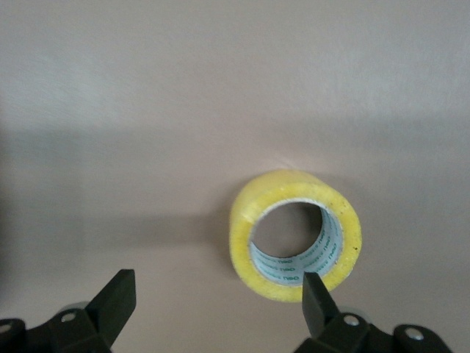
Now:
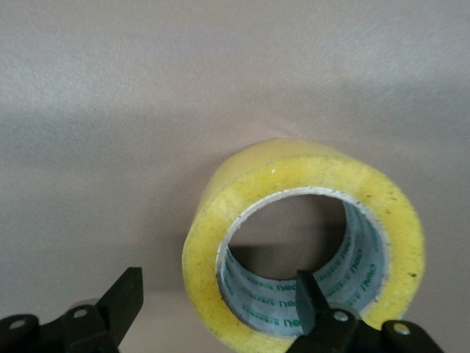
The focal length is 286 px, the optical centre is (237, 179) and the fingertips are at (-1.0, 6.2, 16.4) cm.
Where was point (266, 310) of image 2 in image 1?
[273, 271]
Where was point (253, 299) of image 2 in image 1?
[265, 265]
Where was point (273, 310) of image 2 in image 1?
[277, 272]
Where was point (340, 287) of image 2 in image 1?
[317, 259]
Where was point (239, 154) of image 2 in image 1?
[259, 178]
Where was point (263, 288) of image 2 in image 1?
[270, 261]
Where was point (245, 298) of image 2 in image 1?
[261, 263]
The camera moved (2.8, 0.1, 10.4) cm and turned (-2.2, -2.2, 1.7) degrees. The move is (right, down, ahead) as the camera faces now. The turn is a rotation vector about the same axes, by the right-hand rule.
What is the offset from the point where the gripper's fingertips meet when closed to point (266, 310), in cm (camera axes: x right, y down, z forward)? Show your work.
Same point in image 1: (273, 271)
Lens distortion: small
Corrected for the turn = (273, 271) rotated by (2.2, 2.2, -1.7) degrees = (286, 258)
Shift in y = 258 - 310 = -52 px
Pixels from centre = 258 - 179 = 79 px
Depth = (focal length × move down - pixels from centre × move ahead) / shift = (286 × 0.1 - 79 × 10.4) / (-52) = (28.6 - 821.6) / (-52) = -793 / (-52) = 15.2 cm
Right of the camera = (x - centre x) × depth / focal length = (266 - 237) × 15.2 / 286 = 1.5 cm
Down from the camera = (y - centre y) × depth / focal length = (310 - 179) × 15.2 / 286 = 7.0 cm
From the fingertips = (right, down, depth) - fingertips = (1.5, 7.0, 15.2) - (-1.0, 6.2, 16.4) = (2.5, 0.8, -1.2) cm
Between the fingers? maybe
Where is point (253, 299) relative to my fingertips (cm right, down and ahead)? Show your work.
Same point in image 1: (265, 265)
Lens distortion: small
Corrected for the turn = (265, 265) rotated by (2.2, 2.2, -1.7) degrees = (278, 253)
Shift in y = 253 - 299 = -46 px
Pixels from centre = 253 - 179 = 74 px
Depth = (focal length × move down - pixels from centre × move ahead) / shift = (286 × 0.1 - 74 × 10.4) / (-46) = (28.6 - 769.6) / (-46) = -741 / (-46) = 16.1 cm
Right of the camera = (x - centre x) × depth / focal length = (253 - 237) × 16.1 / 286 = 0.9 cm
Down from the camera = (y - centre y) × depth / focal length = (299 - 179) × 16.1 / 286 = 6.8 cm
From the fingertips = (right, down, depth) - fingertips = (0.9, 6.8, 16.1) - (-1.0, 6.2, 16.4) = (1.9, 0.6, -0.3) cm
Between the fingers? yes
